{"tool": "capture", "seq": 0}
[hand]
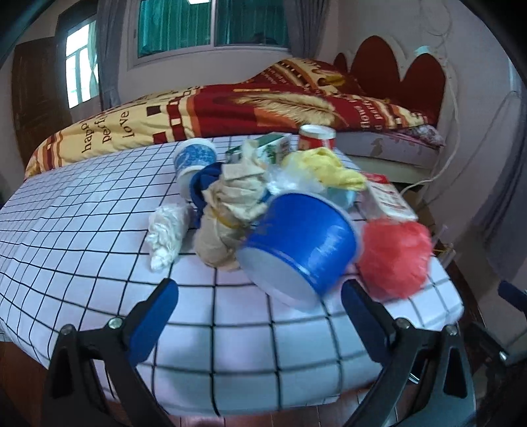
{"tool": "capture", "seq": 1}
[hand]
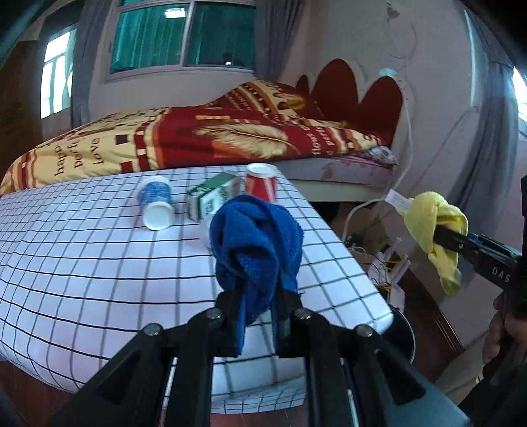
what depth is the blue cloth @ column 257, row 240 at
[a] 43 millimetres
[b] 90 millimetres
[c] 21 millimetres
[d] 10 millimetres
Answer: b
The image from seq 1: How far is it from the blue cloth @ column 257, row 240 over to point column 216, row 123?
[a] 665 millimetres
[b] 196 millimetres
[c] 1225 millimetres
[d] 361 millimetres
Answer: a
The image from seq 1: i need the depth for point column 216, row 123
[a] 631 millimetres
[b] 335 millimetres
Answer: a
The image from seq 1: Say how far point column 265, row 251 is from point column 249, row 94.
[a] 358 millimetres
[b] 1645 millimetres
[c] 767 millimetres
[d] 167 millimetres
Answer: b
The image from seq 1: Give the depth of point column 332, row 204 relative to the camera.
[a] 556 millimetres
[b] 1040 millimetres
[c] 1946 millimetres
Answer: b
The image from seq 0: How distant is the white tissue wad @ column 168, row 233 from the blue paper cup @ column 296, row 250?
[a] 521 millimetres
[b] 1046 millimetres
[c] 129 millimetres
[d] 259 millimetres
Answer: c
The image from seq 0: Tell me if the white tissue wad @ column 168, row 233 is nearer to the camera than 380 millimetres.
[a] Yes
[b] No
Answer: a
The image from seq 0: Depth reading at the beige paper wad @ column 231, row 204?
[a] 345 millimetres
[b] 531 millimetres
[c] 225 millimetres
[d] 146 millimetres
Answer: d
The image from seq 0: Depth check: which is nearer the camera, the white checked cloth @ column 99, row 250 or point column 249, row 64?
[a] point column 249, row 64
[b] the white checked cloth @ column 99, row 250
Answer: b
